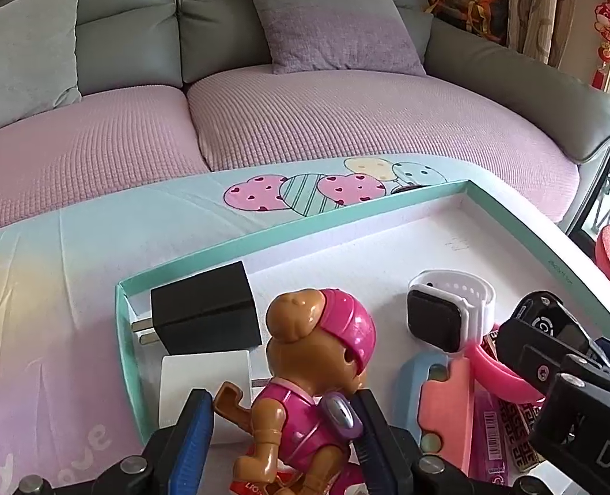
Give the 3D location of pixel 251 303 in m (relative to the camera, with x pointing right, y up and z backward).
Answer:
(-0.025, -0.026, -0.160)

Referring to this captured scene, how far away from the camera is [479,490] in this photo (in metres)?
0.06

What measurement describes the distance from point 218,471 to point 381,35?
0.90 meters

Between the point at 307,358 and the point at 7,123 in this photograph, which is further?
the point at 7,123

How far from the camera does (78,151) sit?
399 mm

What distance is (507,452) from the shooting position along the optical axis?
143 millimetres

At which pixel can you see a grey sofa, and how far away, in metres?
(176, 26), 0.740 metres

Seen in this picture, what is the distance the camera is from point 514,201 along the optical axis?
35.2 centimetres

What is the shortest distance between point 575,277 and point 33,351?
382mm

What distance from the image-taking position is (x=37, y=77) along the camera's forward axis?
1.707 ft

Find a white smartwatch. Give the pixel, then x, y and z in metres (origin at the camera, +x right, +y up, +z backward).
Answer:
(449,309), at (0.073, -0.029, -0.167)

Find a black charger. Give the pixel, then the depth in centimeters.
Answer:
(205,309), 15.8 centimeters

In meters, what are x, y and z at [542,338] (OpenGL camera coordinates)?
(0.086, -0.028, -0.103)

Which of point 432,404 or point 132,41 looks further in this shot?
point 132,41

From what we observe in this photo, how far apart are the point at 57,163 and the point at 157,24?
0.56m

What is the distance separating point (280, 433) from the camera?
90mm

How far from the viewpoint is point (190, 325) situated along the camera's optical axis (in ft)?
0.52

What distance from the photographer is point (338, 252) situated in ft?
0.80

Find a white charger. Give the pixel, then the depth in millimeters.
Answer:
[205, 378], 142 millimeters

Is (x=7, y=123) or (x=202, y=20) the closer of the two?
(x=7, y=123)

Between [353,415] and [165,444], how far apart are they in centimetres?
5.4
